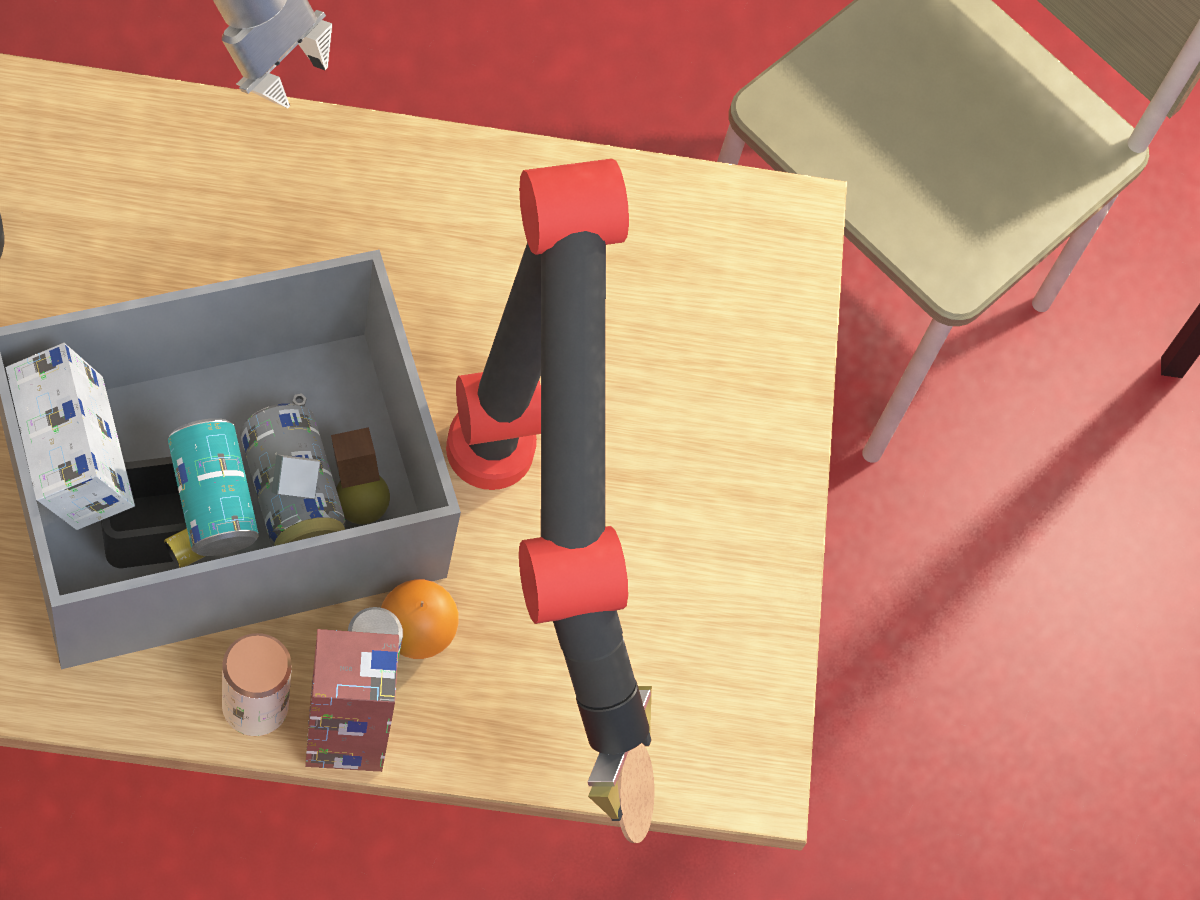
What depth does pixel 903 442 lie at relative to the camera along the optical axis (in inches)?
150.80

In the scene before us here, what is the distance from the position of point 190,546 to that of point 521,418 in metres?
0.35

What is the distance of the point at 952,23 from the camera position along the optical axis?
359.0 centimetres

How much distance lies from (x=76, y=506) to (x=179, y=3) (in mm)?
1617

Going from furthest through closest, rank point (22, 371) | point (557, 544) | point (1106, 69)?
point (1106, 69), point (22, 371), point (557, 544)

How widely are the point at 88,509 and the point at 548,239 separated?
25.03 inches

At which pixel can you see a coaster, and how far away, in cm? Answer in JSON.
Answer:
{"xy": [636, 794], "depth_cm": 233.0}

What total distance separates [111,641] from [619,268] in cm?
70.4

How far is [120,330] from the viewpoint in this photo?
8.669 ft

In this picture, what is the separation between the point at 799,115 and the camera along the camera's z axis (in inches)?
137.57

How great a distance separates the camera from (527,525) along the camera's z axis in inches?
108.39

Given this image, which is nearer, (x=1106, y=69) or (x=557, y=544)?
(x=557, y=544)

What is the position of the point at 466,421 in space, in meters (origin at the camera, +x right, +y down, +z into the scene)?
(-0.135, -0.029, 2.666)

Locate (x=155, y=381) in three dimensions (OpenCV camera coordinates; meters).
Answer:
(-0.467, -0.072, 2.763)

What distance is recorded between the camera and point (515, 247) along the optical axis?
113.82 inches

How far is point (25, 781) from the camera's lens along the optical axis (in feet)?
11.31

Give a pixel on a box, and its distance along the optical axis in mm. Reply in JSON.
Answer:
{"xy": [69, 437], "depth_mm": 2526}

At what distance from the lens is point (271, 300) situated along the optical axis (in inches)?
105.61

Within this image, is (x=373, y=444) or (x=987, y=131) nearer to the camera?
(x=373, y=444)
